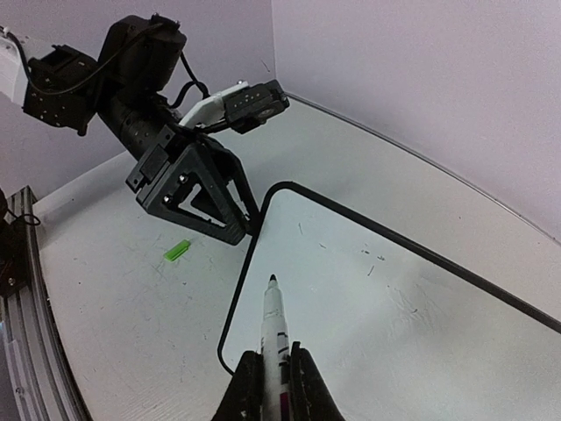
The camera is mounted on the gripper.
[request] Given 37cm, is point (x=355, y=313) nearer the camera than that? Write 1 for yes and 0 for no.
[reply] 1
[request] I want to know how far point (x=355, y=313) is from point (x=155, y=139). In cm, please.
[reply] 19.7
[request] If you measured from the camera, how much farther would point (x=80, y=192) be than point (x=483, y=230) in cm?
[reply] 13.9
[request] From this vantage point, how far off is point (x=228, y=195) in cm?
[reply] 22.2
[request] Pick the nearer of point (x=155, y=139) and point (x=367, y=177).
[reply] point (x=155, y=139)
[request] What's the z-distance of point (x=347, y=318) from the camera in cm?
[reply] 20.5
